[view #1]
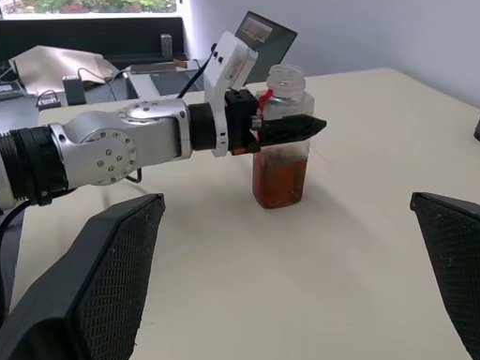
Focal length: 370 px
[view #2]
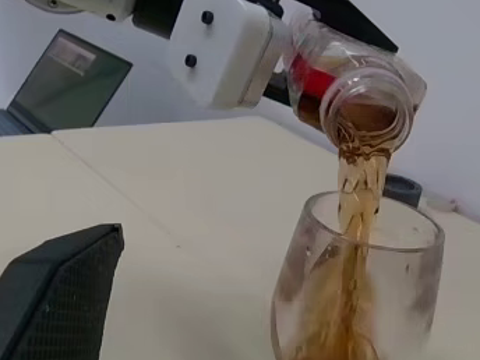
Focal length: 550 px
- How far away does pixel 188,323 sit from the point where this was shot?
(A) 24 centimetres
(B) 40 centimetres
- B
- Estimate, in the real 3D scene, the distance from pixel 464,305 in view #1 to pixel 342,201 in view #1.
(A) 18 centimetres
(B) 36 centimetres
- B
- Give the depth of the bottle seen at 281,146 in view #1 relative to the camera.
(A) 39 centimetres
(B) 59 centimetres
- A
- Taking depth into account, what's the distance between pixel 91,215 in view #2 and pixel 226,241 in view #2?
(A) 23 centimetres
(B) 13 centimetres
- B
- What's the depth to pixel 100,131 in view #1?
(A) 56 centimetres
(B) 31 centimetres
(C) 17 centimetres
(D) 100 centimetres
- B
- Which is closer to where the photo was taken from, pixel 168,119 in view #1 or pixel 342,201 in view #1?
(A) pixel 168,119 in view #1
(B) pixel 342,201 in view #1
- A
